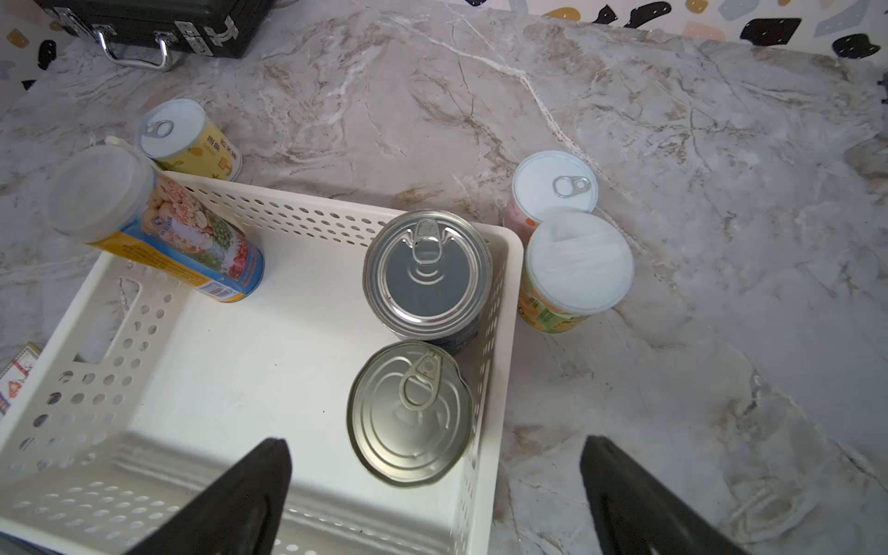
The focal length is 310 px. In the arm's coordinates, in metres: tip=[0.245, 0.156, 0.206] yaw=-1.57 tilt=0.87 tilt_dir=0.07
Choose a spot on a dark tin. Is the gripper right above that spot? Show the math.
Dark tin: at (408, 414)
Going straight down, the gripper lands at: (451, 438)
Gap right in the picture ≈ -0.025 m
Gap up in the picture ≈ 0.011 m
Picture right, in the arm's axes = (cos(yaw), sin(yaw)) = (cos(-1.57), sin(-1.57)) = (0.001, -1.000)
Picture up, in the arm's axes = (-sin(yaw), cos(yaw)) = (1.000, 0.001)
Move = gap right * picture right + gap up * picture up = -0.025 * (0.001, -1.000) + 0.011 * (1.000, 0.001) = (0.011, 0.025) m
Target = tip + move = (0.245, 0.156) + (0.011, 0.025) = (0.256, 0.181) m
Length of the move = sqrt(0.011^2 + 0.025^2) = 0.027 m
Lined up (within 0.02 m)? 0.027 >= 0.02, so no
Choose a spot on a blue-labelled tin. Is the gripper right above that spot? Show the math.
Blue-labelled tin: at (427, 269)
Going straight down, the gripper lands at: (451, 438)
Gap right in the picture ≈ -0.015 m
Gap up in the picture ≈ 0.094 m
Picture right, in the arm's axes = (cos(yaw), sin(yaw)) = (cos(-1.57), sin(-1.57)) = (0.001, -1.000)
Picture up, in the arm's axes = (-sin(yaw), cos(yaw)) = (1.000, 0.001)
Move = gap right * picture right + gap up * picture up = -0.015 * (0.001, -1.000) + 0.094 * (1.000, 0.001) = (0.094, 0.015) m
Target = tip + move = (0.245, 0.156) + (0.094, 0.015) = (0.339, 0.171) m
Length of the move = sqrt(0.094^2 + 0.015^2) = 0.095 m
Lined up (within 0.02 m)? 0.095 >= 0.02, so no
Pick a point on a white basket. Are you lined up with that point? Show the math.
White basket: at (500, 336)
Going straight down, the gripper lands at: (451, 438)
Gap right in the picture ≈ 0.033 m
Gap up in the picture ≈ 0.058 m
Picture right, in the arm's axes = (cos(yaw), sin(yaw)) = (cos(-1.57), sin(-1.57)) = (0.001, -1.000)
Picture up, in the arm's axes = (-sin(yaw), cos(yaw)) = (1.000, 0.001)
Move = gap right * picture right + gap up * picture up = 0.033 * (0.001, -1.000) + 0.058 * (1.000, 0.001) = (0.058, -0.033) m
Target = tip + move = (0.245, 0.156) + (0.058, -0.033) = (0.303, 0.123) m
Length of the move = sqrt(0.058^2 + (-0.033)^2) = 0.067 m
Lined up (within 0.02 m)? 0.067 >= 0.02, so no
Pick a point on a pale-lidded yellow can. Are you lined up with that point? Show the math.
Pale-lidded yellow can: at (158, 225)
Going straight down, the gripper lands at: (451, 438)
Gap right in the picture ≈ -0.203 m
Gap up in the picture ≈ 0.122 m
Picture right, in the arm's axes = (cos(yaw), sin(yaw)) = (cos(-1.57), sin(-1.57)) = (0.001, -1.000)
Picture up, in the arm's axes = (-sin(yaw), cos(yaw)) = (1.000, 0.001)
Move = gap right * picture right + gap up * picture up = -0.203 * (0.001, -1.000) + 0.122 * (1.000, 0.001) = (0.122, 0.203) m
Target = tip + move = (0.245, 0.156) + (0.122, 0.203) = (0.367, 0.359) m
Length of the move = sqrt(0.122^2 + 0.203^2) = 0.237 m
Lined up (within 0.02 m)? 0.237 >= 0.02, so no
